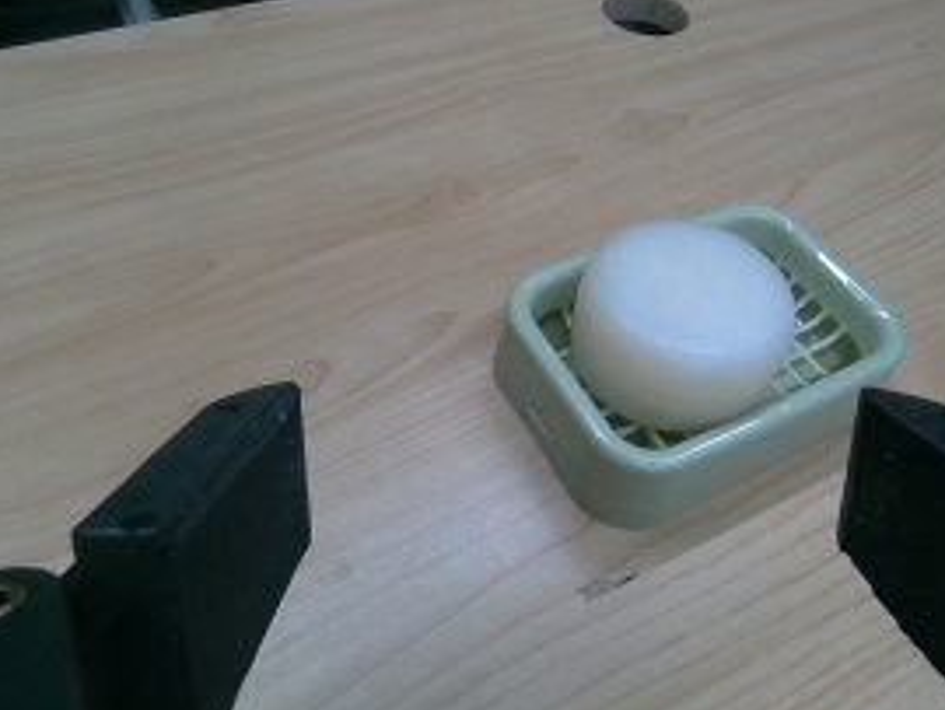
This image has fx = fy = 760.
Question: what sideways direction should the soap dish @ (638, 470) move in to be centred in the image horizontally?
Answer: left

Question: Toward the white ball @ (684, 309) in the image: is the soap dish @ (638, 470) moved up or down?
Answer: up

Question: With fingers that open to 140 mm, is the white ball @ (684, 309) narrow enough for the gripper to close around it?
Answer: yep

